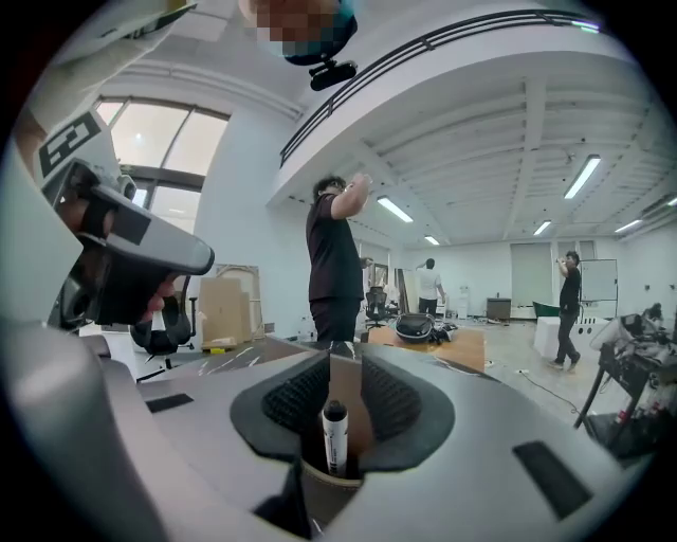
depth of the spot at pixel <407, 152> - 1.7 m
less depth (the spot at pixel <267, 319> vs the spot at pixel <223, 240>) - the spot at pixel <223, 240>
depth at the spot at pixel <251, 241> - 2.6 m
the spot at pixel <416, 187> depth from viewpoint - 2.4 m
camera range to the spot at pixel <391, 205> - 3.0 m
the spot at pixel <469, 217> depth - 3.2 m
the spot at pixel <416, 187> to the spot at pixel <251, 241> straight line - 3.0 m
